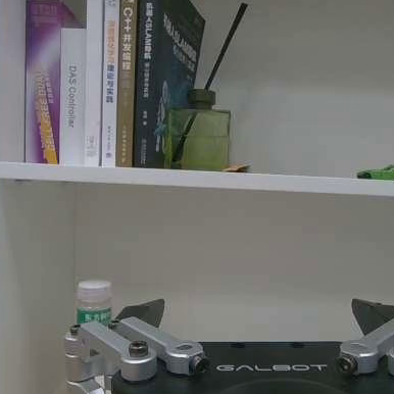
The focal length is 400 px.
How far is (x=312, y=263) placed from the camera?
685mm

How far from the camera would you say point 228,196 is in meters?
0.687

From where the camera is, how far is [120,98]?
508mm

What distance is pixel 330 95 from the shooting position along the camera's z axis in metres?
0.674

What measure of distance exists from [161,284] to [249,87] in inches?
14.54

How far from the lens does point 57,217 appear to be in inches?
24.89

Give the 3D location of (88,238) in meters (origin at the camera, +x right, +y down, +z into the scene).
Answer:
(-0.184, 0.072, 0.707)

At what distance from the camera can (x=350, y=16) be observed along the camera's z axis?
2.185ft

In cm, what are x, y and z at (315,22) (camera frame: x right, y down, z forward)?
(19.9, -29.5, 67.0)

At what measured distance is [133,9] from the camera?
50.4 centimetres

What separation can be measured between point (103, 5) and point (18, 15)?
3.85 inches

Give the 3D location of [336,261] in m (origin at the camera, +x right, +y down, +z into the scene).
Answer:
(0.244, 0.114, 0.682)

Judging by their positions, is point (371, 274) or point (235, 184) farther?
point (371, 274)

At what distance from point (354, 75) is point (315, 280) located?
360mm

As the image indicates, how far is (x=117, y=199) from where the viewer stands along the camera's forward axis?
0.702m

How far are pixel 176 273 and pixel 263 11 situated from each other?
18.41 inches

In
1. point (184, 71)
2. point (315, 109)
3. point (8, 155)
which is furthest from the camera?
point (315, 109)

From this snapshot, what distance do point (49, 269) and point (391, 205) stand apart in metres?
0.558

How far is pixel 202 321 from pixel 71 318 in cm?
21.6

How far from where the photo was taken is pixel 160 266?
701mm

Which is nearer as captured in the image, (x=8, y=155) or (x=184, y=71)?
(x=8, y=155)

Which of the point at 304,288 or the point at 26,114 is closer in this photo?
the point at 26,114

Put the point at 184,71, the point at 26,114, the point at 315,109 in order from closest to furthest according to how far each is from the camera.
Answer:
the point at 26,114 < the point at 184,71 < the point at 315,109
